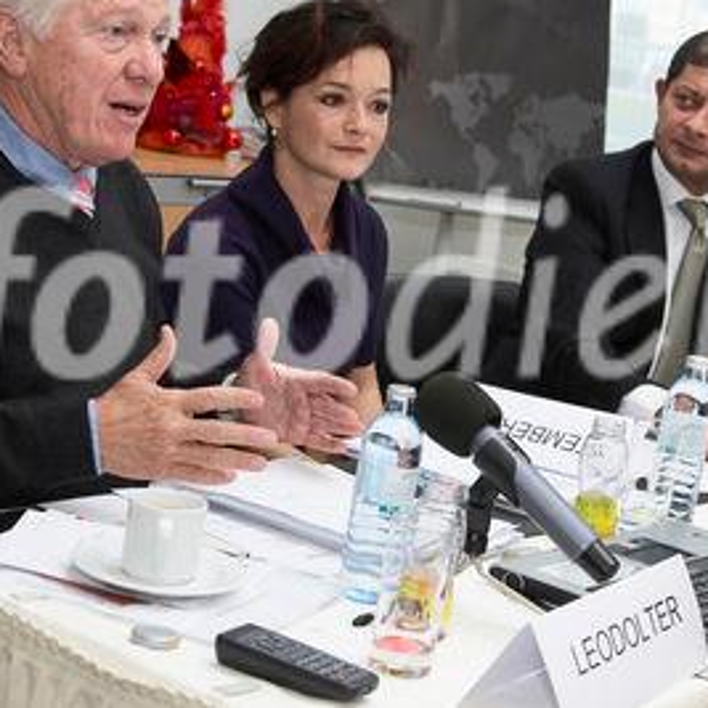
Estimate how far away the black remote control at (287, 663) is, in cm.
149.2
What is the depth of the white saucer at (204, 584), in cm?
167.9
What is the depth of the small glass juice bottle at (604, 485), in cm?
210.5
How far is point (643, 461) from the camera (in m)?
2.27
